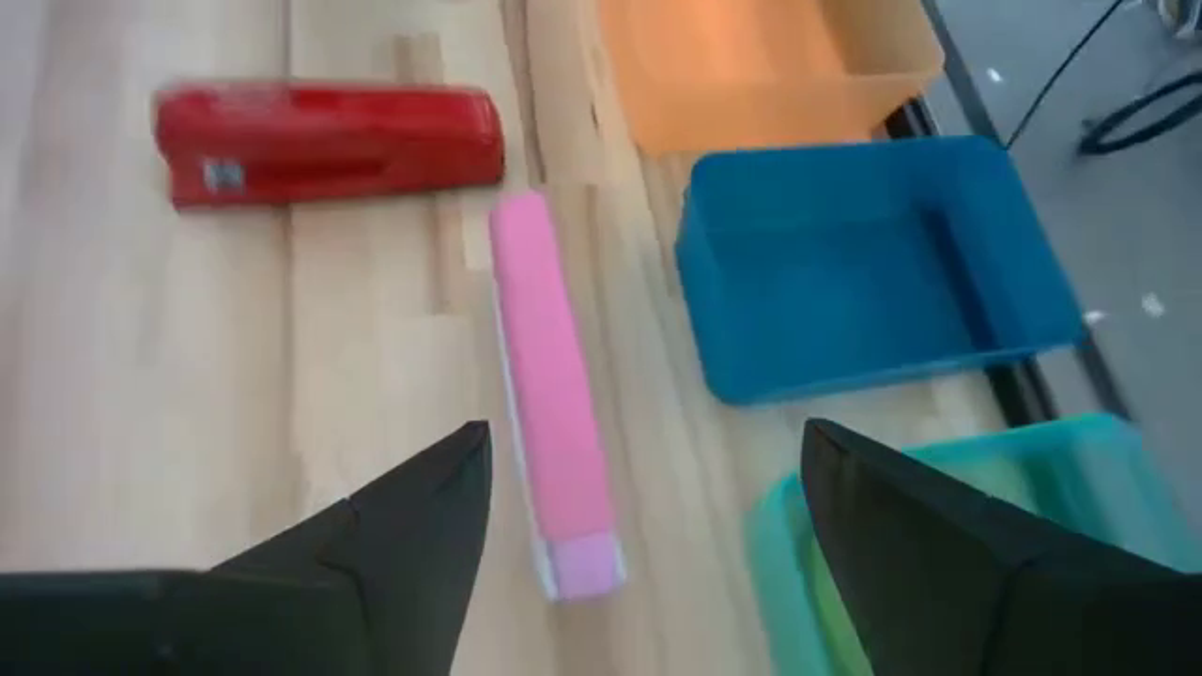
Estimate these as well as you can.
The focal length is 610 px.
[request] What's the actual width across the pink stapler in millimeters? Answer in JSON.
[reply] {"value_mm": 35}
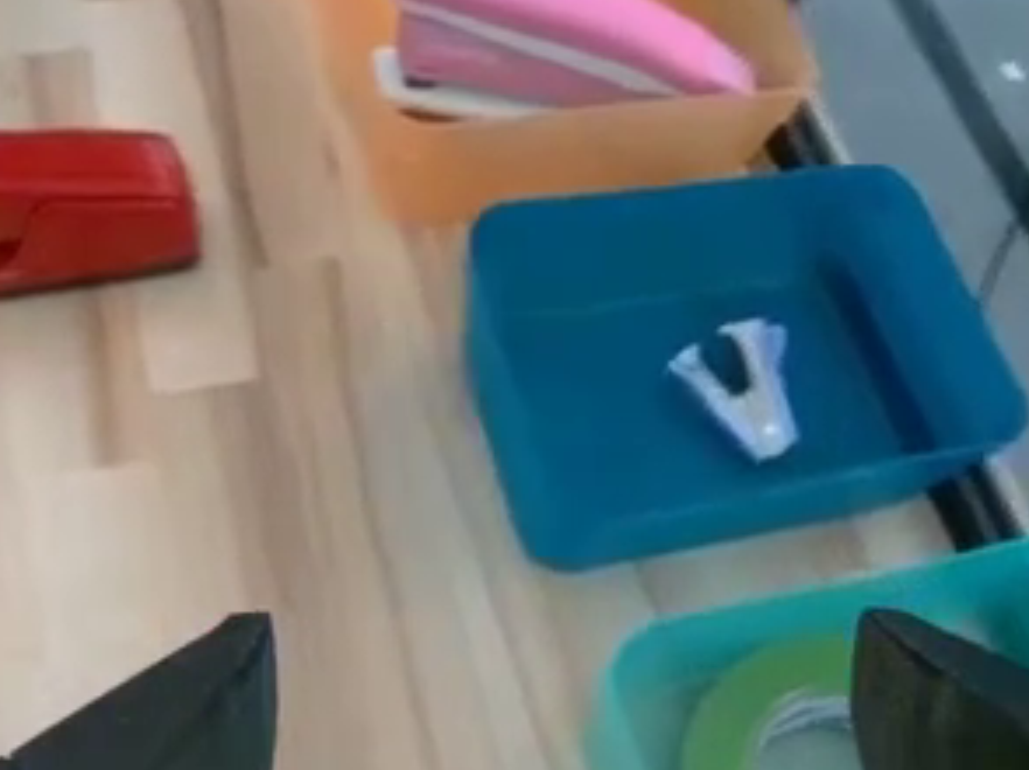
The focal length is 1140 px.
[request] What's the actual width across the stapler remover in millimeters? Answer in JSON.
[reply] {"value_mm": 49}
